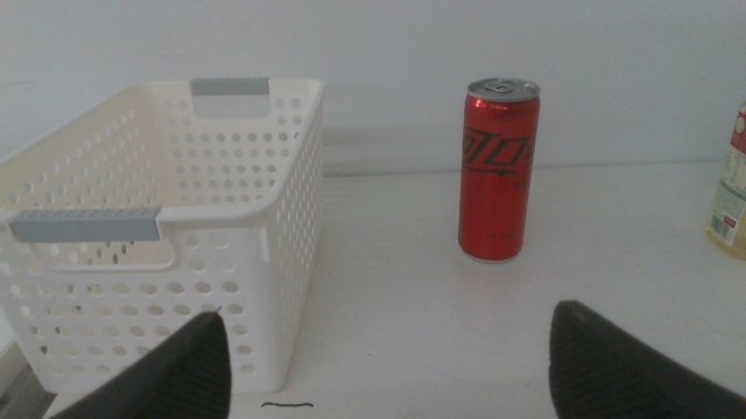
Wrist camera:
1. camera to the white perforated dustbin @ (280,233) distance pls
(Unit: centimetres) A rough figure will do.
I'd estimate 31 cm.
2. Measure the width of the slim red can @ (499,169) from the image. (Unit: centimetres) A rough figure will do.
Around 5 cm across.
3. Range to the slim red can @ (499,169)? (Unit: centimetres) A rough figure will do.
About 41 cm from the camera.
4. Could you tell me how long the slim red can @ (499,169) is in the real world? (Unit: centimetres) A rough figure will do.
Looks like 15 cm.
